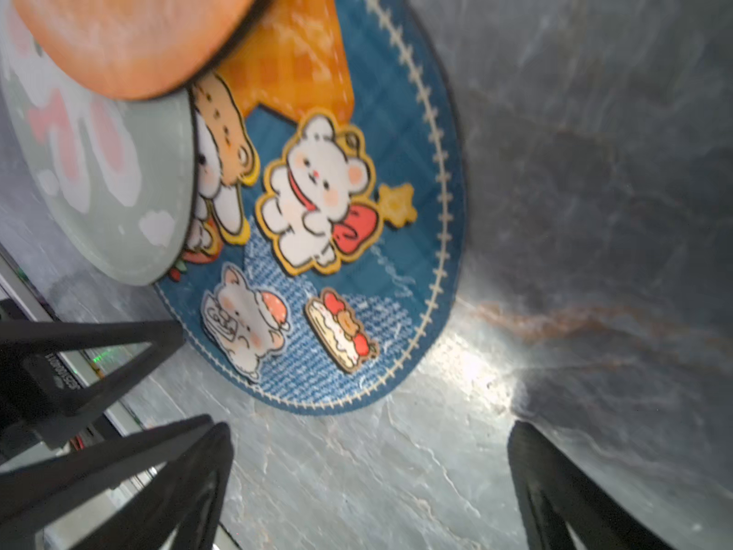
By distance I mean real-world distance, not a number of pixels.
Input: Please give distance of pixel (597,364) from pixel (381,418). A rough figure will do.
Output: 8cm
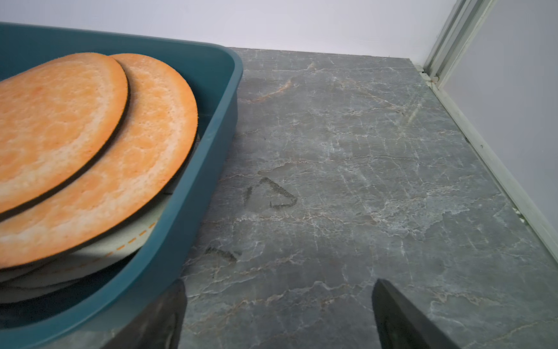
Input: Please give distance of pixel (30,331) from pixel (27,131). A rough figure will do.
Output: 16cm
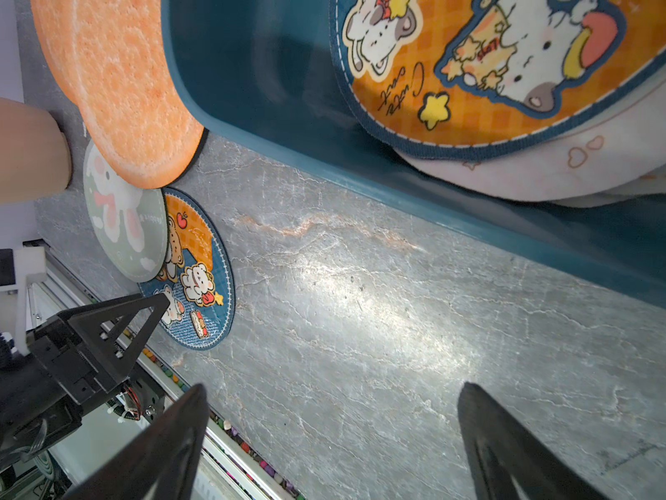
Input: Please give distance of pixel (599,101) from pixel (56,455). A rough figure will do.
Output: 112cm
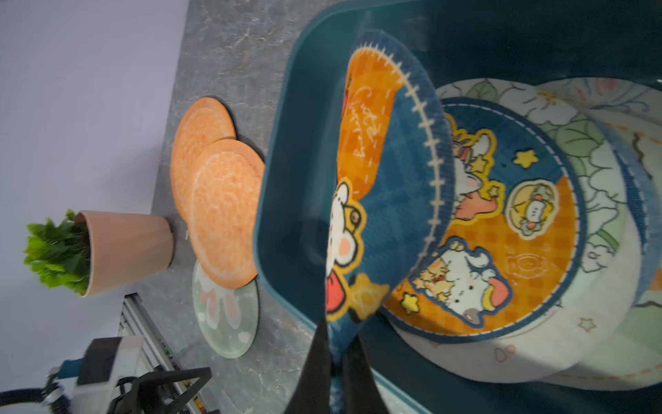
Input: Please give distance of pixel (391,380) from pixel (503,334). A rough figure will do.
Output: 9cm
